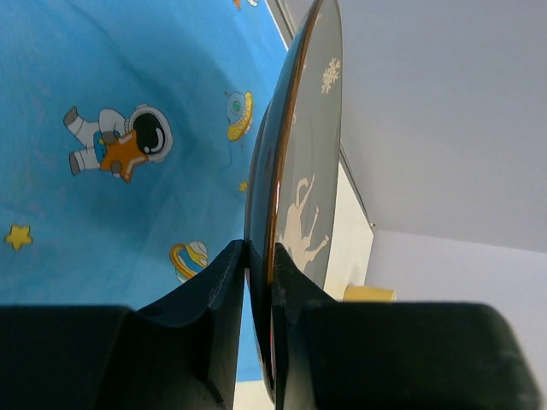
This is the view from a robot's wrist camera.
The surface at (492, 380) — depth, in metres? 0.029 metres
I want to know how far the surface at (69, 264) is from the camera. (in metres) 0.184 metres
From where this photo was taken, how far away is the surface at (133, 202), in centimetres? 21.7 centimetres
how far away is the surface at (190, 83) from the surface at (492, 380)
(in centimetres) 25.8 centimetres
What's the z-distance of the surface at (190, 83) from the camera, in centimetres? 24.8 centimetres
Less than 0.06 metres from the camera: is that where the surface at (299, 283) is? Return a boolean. false
